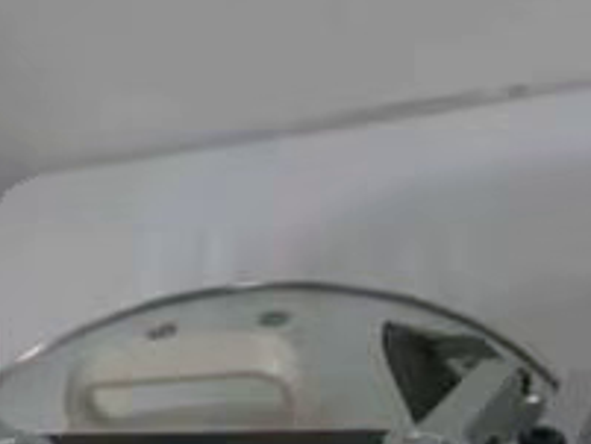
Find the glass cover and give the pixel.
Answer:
[192, 369]

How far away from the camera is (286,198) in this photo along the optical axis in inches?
23.36

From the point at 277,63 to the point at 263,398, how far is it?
36.1 cm

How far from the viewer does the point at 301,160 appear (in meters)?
0.637

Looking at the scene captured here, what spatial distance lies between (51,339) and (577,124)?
0.338 metres

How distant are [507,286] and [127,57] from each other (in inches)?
12.50

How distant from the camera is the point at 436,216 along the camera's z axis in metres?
0.545

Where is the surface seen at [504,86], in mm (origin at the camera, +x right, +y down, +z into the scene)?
(135, -91, 669)

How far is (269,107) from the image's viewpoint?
2.225 ft

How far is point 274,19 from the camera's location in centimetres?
64.9

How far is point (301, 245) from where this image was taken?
540 mm

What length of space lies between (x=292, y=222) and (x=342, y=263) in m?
0.058

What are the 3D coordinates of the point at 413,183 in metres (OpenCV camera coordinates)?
(0.065, -0.023, 0.581)

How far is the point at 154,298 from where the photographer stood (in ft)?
1.656

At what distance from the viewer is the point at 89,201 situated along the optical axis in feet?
2.089
